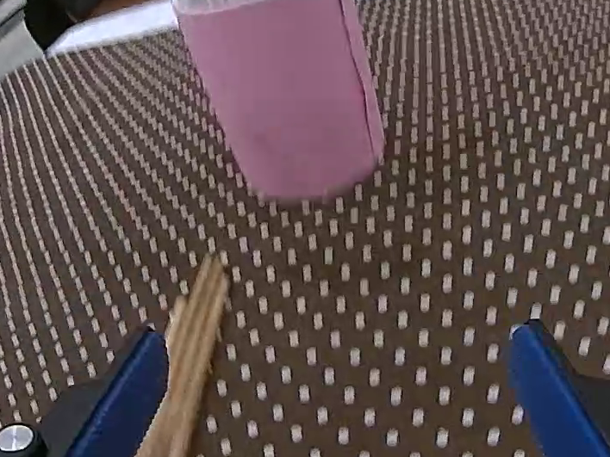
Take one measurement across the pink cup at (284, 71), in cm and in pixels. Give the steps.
True span ≈ 7.5 cm
Opposite edges: (207, 91), (365, 51)
Span in pixels = √((365 − 207)² + (91 − 51)²) = 163 px
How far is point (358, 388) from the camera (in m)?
0.18
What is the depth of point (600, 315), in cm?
17.8
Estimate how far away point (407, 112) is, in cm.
29.6
